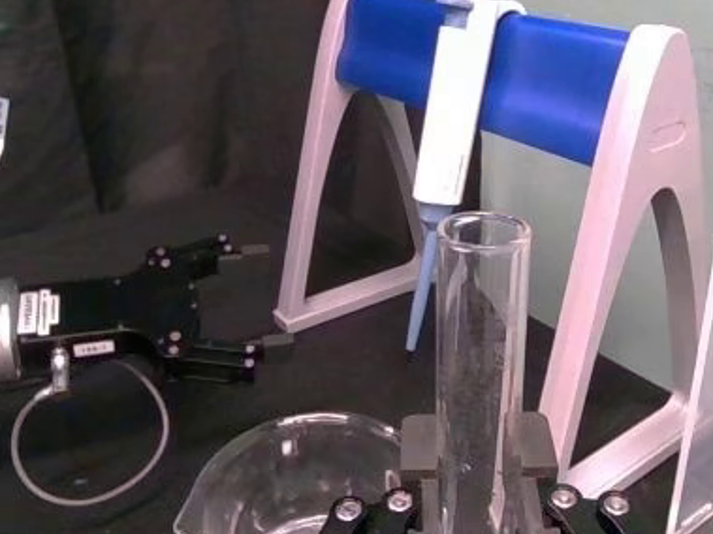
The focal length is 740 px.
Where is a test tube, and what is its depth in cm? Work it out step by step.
Location: (480, 444)
Opposite edges: (437, 400), (519, 403)
Size in pixels = √((519 − 437)² + (403 − 400)²) = 82 px
Physical size ≈ 1.6 cm
Depth = focal length × physical size ÷ size in pixels = 740 × 1.6 ÷ 82 = 14.4 cm
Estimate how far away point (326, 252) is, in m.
0.76
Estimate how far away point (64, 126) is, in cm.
78.6
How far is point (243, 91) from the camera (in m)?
0.89
